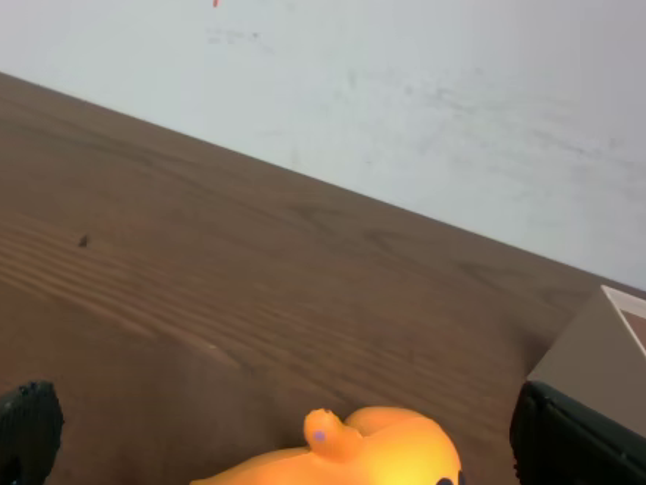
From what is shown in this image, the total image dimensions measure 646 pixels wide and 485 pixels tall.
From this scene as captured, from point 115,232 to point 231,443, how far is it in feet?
0.70

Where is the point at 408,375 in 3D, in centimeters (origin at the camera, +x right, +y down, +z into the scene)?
(6.4, 10.1, 37.0)

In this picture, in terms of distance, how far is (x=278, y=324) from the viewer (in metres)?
0.37

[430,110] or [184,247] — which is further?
[430,110]

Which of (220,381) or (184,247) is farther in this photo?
(184,247)

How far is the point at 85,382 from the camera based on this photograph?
0.27 m

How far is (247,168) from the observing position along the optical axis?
1.909 ft

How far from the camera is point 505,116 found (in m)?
0.56

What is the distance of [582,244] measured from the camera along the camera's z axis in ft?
2.06

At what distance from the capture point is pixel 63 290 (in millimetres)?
321

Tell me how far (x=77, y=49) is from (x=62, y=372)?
0.46 meters

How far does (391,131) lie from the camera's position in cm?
58.0

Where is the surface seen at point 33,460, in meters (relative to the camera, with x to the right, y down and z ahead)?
(-0.054, 0.041, 0.083)

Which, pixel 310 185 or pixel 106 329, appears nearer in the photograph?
pixel 106 329

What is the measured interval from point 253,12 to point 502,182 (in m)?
0.36

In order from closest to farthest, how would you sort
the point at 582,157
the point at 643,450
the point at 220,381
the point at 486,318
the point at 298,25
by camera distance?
the point at 643,450, the point at 220,381, the point at 486,318, the point at 298,25, the point at 582,157

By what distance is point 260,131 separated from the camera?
59.6 cm

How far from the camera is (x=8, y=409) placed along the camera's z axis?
0.08 metres

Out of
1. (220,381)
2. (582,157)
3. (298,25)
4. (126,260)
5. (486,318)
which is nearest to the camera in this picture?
(220,381)

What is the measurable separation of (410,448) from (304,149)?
436mm

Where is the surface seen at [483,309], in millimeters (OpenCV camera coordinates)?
(156, 66, 485)

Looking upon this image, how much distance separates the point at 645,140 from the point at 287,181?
40.4 cm

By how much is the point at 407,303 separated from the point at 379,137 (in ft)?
0.75
